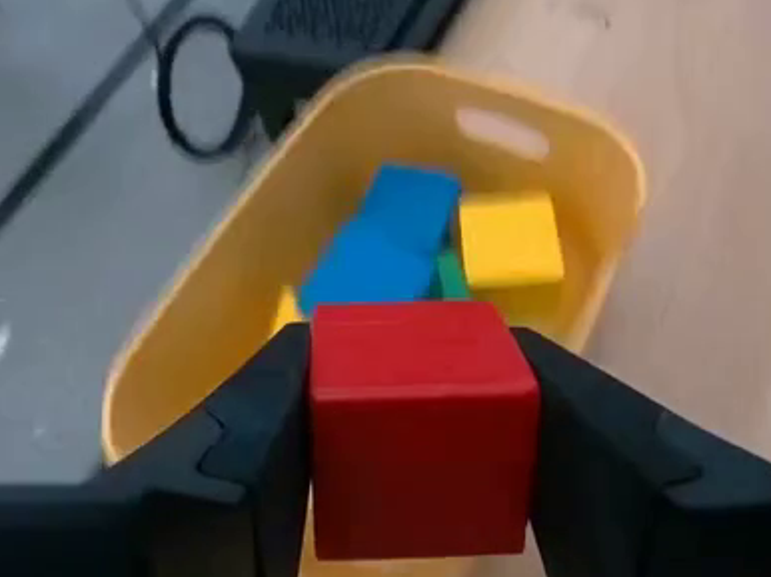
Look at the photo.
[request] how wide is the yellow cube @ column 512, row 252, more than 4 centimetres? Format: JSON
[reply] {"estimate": false}
